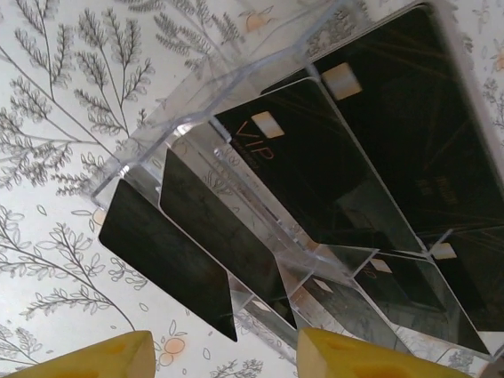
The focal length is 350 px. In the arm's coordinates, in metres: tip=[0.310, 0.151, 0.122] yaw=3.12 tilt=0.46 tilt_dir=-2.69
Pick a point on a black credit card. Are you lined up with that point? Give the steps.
Black credit card: at (137, 233)
Going straight down, the gripper lands at: (163, 263)
Error right in the image ~ -0.008 m
Error up in the image ~ 0.013 m
Image right, in the arm's axes = (cos(yaw), sin(yaw)) = (cos(3.12), sin(3.12)) = (-1.000, 0.022)
Image up, in the arm's axes = (-sin(yaw), cos(yaw)) = (-0.022, -1.000)
Move = error right * image right + error up * image up = -0.008 * (-1.000, 0.022) + 0.013 * (-0.022, -1.000) = (0.008, -0.013) m
New position = tip + move = (0.310, 0.151) + (0.008, -0.013) = (0.318, 0.138) m
Length of the move = sqrt(0.008**2 + (-0.013)**2) = 0.015 m
Lined up (within 0.02 m)? 0.015 < 0.02, so yes
